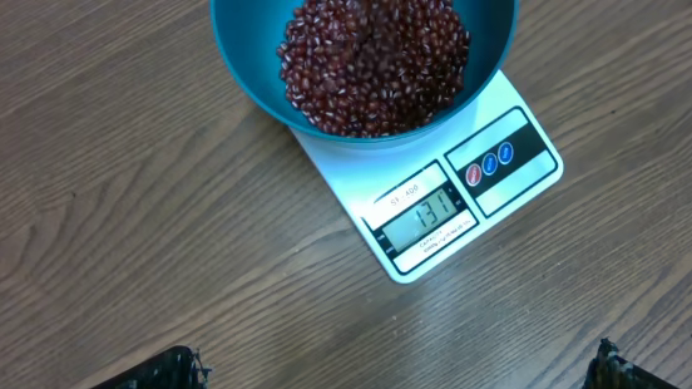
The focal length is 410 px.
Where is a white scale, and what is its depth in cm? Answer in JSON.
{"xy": [428, 188], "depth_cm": 29.0}
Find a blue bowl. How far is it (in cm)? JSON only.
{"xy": [250, 20], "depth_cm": 24.9}
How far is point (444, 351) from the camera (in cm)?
29.5
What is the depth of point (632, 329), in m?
0.299
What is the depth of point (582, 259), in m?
0.305
